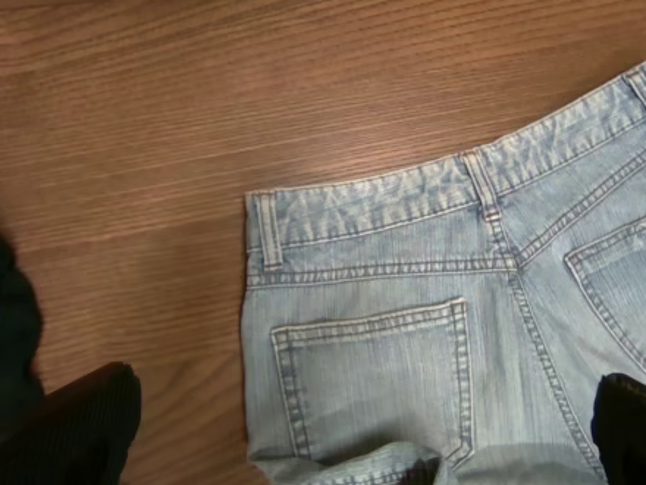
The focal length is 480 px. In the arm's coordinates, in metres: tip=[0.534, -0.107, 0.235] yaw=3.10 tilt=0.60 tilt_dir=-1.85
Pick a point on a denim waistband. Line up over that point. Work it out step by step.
Denim waistband: pixel (304, 215)
Going straight down, the gripper lands at: (313, 312)
Offset right in the picture ≈ -0.008 m
Offset up in the picture ≈ 0.068 m
Picture right, in the arm's axes = (cos(yaw), sin(yaw)) = (cos(3.10), sin(3.10)) = (-0.999, 0.042)
Picture up, in the arm's axes = (-sin(yaw), cos(yaw)) = (-0.042, -0.999)
Move = offset right · picture right + offset up · picture up = -0.008 · (-0.999, 0.042) + 0.068 · (-0.042, -0.999) = (0.005, -0.068) m
Goal = tip + move = (0.534, -0.107) + (0.005, -0.068) = (0.539, -0.175) m
Distance to move = √(0.005² + (-0.068)²) = 0.068 m
Lined up already (within 0.02 m)? 0.068 ≥ 0.02, so no
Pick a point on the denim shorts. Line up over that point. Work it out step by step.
Denim shorts: pixel (576, 254)
Going straight down, the gripper lands at: (313, 312)
Offset right in the picture ≈ 0.197 m
Offset up in the picture ≈ 0.042 m
Picture right, in the arm's axes = (cos(yaw), sin(yaw)) = (cos(3.10), sin(3.10)) = (-0.999, 0.042)
Picture up, in the arm's axes = (-sin(yaw), cos(yaw)) = (-0.042, -0.999)
Move = offset right · picture right + offset up · picture up = 0.197 · (-0.999, 0.042) + 0.042 · (-0.042, -0.999) = (-0.199, -0.034) m
Goal = tip + move = (0.534, -0.107) + (-0.199, -0.034) = (0.335, -0.141) m
Distance to move = √((-0.199)² + (-0.034)²) = 0.202 m
Lined up already (within 0.02 m)? 0.202 ≥ 0.02, so no
